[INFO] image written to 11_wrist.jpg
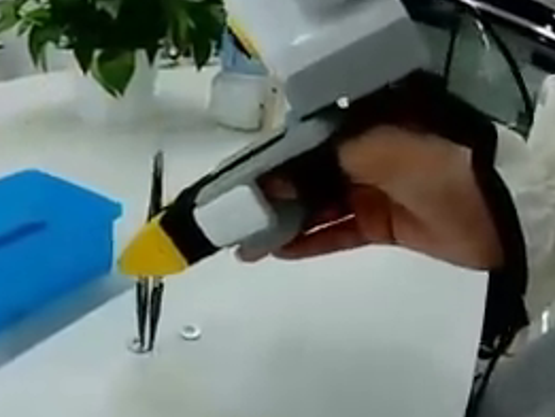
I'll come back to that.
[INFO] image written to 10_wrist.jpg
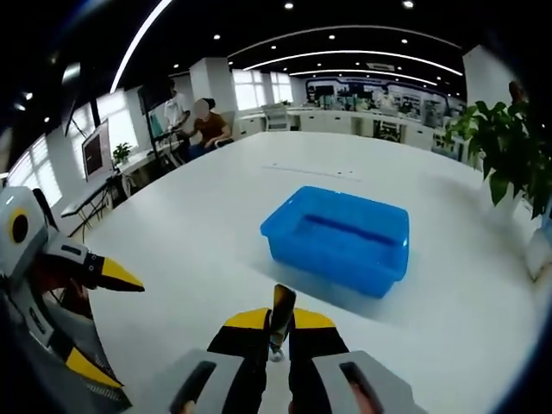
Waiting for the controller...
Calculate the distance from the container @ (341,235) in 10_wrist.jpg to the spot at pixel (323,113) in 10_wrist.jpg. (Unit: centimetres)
about 256.8 centimeters
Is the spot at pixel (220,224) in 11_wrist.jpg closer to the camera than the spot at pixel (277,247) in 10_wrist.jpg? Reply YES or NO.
YES
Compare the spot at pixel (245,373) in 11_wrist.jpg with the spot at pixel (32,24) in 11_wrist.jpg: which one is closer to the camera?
the spot at pixel (245,373) in 11_wrist.jpg
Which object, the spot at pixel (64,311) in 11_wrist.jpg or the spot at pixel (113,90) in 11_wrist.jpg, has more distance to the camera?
the spot at pixel (113,90) in 11_wrist.jpg
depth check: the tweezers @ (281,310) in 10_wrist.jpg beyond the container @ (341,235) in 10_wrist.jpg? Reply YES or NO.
NO
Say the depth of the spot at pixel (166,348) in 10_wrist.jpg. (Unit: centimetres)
about 13.8 centimeters
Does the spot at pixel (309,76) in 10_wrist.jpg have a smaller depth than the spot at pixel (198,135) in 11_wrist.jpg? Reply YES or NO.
NO
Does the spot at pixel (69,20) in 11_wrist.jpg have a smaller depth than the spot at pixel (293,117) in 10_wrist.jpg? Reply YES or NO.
YES
